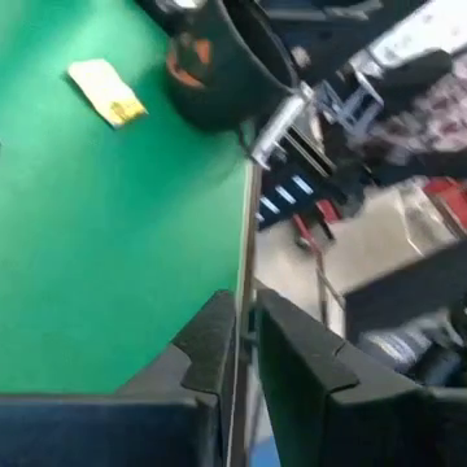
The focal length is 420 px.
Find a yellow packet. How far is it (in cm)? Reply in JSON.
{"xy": [113, 99], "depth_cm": 48.5}
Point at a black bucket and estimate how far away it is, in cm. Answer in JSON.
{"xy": [231, 77], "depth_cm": 50.9}
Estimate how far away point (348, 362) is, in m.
0.067
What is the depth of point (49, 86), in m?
0.428
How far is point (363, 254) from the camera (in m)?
3.042
